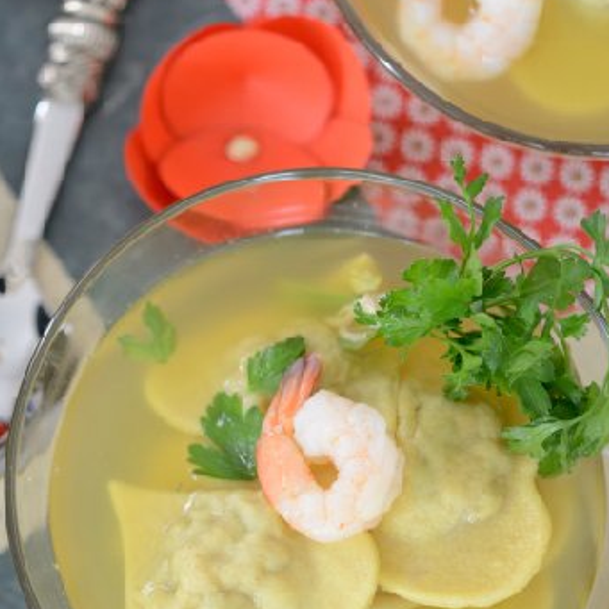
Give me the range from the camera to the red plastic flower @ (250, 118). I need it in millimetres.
The red plastic flower @ (250, 118) appears at a camera distance of 596mm.
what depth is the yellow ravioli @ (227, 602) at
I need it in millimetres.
The yellow ravioli @ (227, 602) has a depth from the camera of 517mm.
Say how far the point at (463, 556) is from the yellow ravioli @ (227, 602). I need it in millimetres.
The estimated distance from the yellow ravioli @ (227, 602) to the point at (463, 556) is 56mm.
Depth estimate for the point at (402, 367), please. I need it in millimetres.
Measured from the camera, the point at (402, 367) is 531mm away.
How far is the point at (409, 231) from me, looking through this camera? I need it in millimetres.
The z-distance from the camera to the point at (409, 231) is 566mm.
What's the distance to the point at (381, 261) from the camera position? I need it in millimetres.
The point at (381, 261) lies at roughly 559mm from the camera.
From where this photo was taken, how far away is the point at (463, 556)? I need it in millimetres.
Measured from the camera, the point at (463, 556) is 519mm away.
